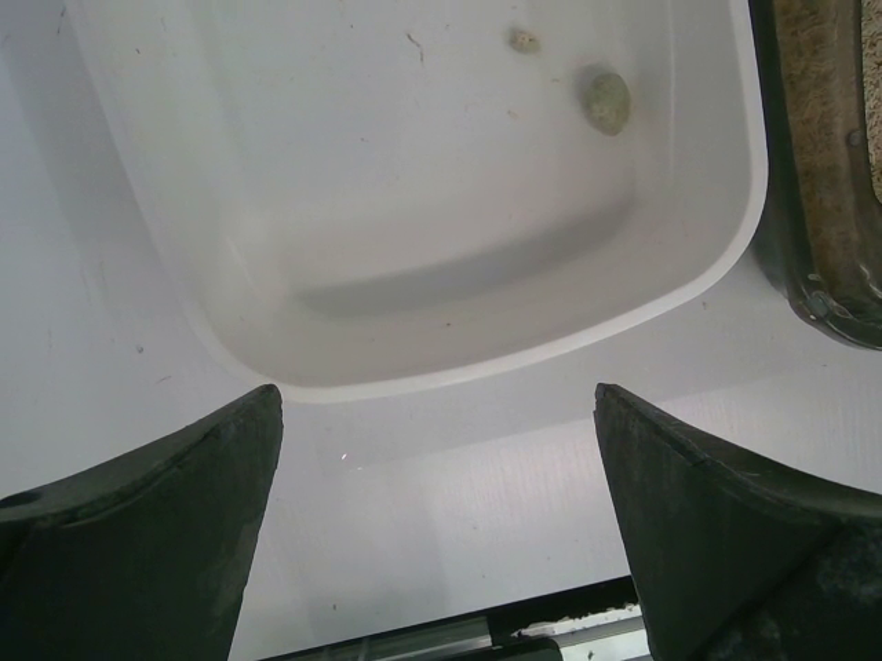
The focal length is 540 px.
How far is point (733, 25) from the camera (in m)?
0.23
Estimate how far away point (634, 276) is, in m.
0.29
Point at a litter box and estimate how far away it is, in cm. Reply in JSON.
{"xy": [390, 207], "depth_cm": 31.1}
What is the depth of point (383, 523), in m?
0.34
